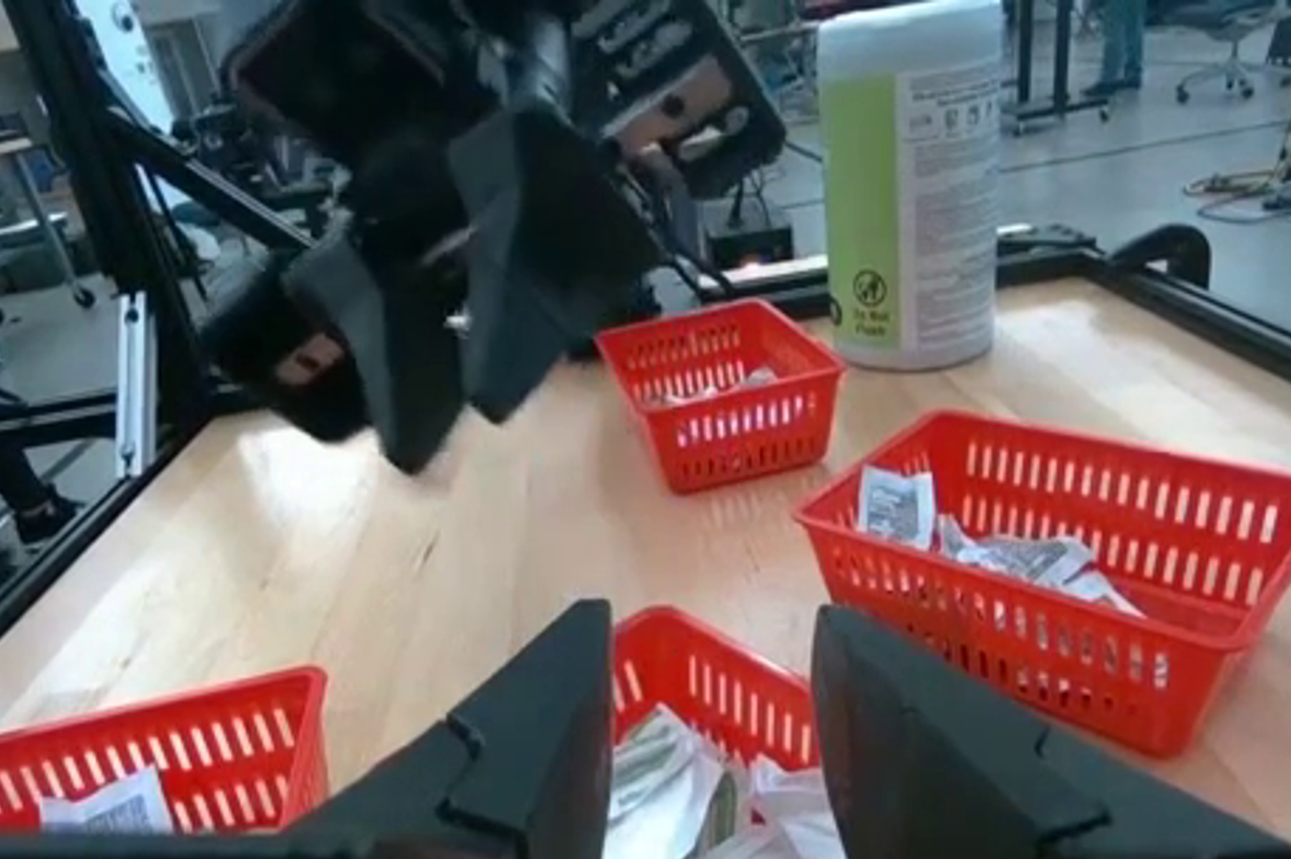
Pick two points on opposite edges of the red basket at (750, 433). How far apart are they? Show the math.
Physical size ≈ 10.9 cm
Opposite edges: (637, 414), (840, 367)
Apparent size = √((840 - 637)² + (414 - 367)²) = 208 px
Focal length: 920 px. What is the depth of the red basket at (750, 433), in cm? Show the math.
Depth = focal length × physical size / apparent size = 920 × 10.9 / 208 = 48.2 cm
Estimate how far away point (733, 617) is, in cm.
39.5
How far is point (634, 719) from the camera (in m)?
0.311
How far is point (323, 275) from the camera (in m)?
0.259
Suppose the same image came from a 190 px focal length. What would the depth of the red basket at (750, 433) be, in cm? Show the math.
Depth = focal length × physical size / apparent size = 190 × 10.9 / 208 = 10.0 cm
